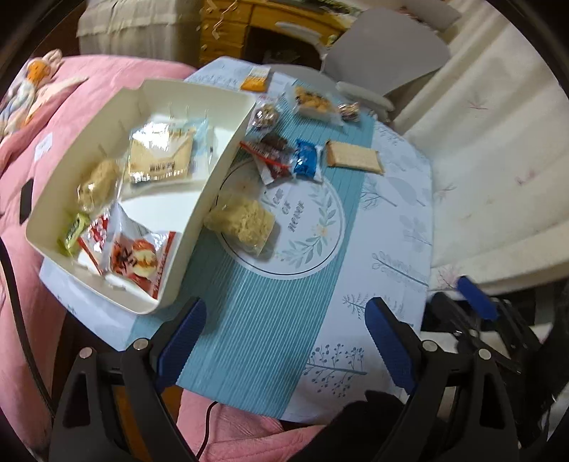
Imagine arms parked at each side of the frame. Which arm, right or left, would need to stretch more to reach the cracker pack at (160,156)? right
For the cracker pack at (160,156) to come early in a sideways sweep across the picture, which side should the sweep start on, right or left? left
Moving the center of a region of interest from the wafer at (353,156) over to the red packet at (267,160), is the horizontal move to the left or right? left
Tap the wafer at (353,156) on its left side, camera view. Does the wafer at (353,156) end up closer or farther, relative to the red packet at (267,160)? farther
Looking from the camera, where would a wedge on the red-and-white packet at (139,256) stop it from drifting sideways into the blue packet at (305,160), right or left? right
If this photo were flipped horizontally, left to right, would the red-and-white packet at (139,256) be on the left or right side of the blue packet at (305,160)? right
